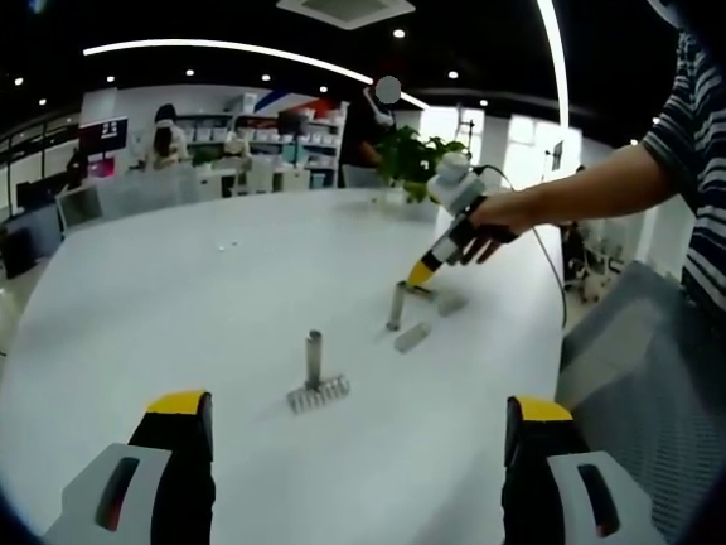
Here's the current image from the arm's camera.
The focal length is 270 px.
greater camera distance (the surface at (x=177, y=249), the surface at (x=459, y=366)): The surface at (x=177, y=249).
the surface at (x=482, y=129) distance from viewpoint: 162.6 inches.
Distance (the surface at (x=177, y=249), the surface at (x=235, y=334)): 13.5 inches.
